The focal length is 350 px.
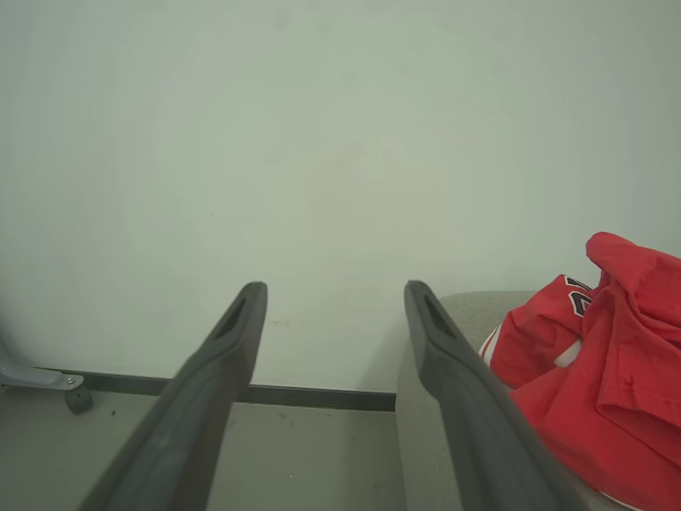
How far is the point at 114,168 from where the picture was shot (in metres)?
0.588

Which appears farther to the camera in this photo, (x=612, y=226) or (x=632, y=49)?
(x=612, y=226)

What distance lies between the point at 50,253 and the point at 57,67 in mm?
325

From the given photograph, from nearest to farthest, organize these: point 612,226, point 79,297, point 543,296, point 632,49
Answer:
1. point 543,296
2. point 632,49
3. point 612,226
4. point 79,297

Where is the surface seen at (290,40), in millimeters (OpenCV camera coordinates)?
(-69, -296, 502)

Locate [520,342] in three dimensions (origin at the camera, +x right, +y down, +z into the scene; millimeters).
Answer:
(172, 83, 322)

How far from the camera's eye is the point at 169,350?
0.708 meters

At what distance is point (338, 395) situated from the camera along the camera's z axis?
0.703 m

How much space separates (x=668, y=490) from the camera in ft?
0.603

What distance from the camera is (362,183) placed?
1.823 ft

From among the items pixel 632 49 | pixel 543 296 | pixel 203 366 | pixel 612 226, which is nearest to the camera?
pixel 203 366

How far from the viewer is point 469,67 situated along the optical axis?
48.7 cm

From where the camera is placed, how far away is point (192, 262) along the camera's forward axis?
633mm

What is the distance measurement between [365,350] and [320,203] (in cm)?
29.4

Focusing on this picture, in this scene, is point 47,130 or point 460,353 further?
point 47,130

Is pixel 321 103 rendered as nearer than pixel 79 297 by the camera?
Yes

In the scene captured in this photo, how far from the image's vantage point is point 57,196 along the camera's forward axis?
2.017ft

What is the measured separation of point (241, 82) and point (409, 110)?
0.810ft

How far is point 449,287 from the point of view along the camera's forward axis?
23.53 inches

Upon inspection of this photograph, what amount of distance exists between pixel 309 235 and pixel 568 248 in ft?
1.385

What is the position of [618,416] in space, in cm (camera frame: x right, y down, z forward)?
(18.2, 10.5, 21.1)

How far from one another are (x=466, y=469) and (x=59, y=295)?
0.853 meters

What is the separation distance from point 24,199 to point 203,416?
782 millimetres
